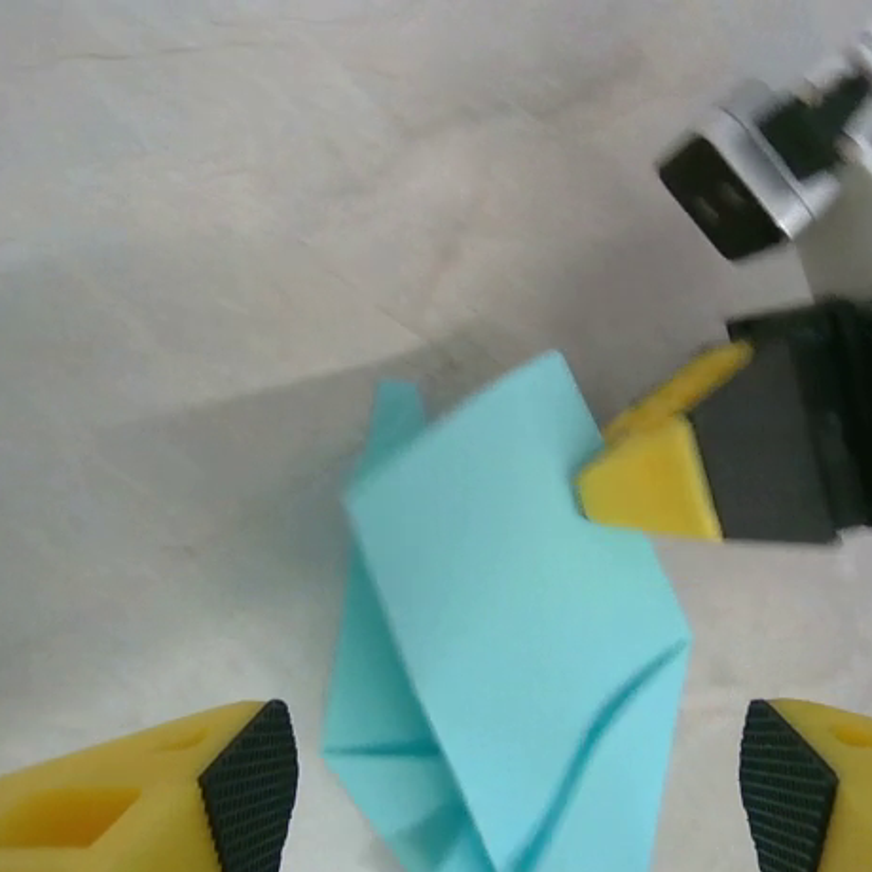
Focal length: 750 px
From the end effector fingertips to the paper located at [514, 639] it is 10 cm.
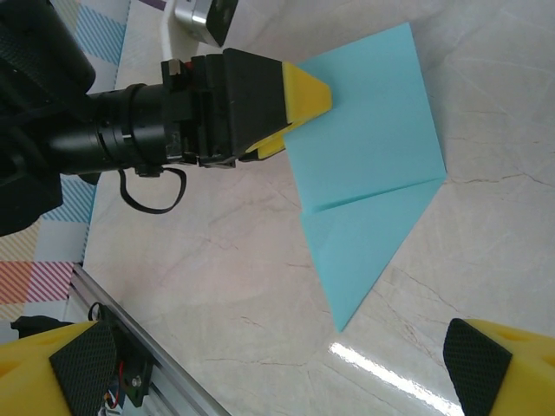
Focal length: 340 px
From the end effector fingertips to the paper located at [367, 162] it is 16 cm.
